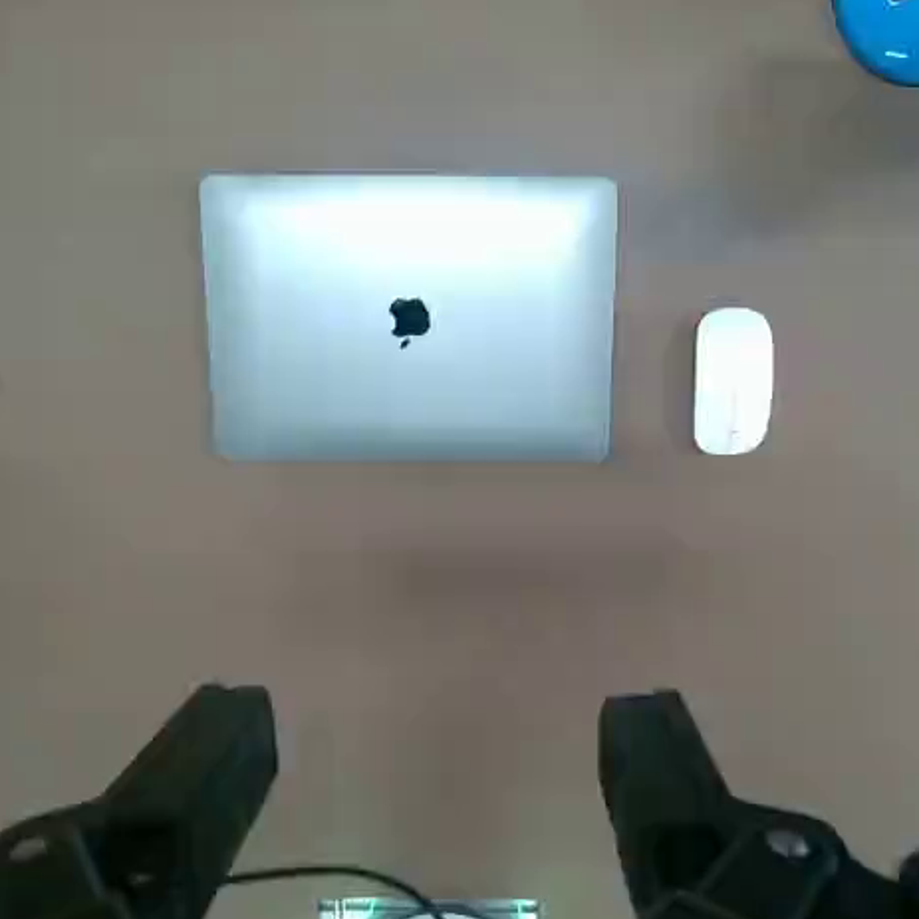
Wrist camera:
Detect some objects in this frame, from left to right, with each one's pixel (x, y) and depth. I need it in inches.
1. silver laptop: [352, 318]; 22.6 in
2. white computer mouse: [733, 346]; 22.8 in

